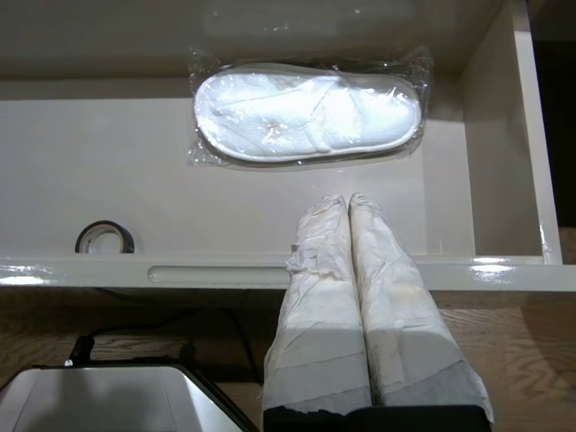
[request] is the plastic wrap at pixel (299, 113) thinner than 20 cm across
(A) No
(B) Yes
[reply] (B) Yes
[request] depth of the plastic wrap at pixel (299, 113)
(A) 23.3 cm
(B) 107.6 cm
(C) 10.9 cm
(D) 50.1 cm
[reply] (D) 50.1 cm
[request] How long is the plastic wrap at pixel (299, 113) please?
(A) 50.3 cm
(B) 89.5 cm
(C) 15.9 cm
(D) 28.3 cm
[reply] (D) 28.3 cm
